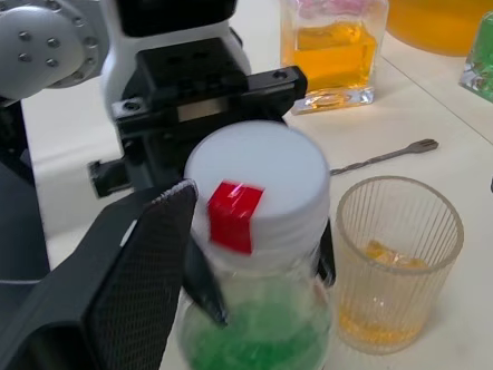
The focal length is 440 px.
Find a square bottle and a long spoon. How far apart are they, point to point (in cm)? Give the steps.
Square bottle: at (332, 45), depth ≈ 41.3 cm
Long spoon: at (386, 156), depth ≈ 40.5 cm
Gap across the image ≈ 11.6 cm
Depth gap = 41.3 - 40.5 = 0.8 cm
Straight-line distance = √(gap across the image² + depth gap²) = √(11.6² + 0.8²) = 11.6 cm
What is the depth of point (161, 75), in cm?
16.3
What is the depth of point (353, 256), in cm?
22.4
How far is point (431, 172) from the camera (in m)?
0.394
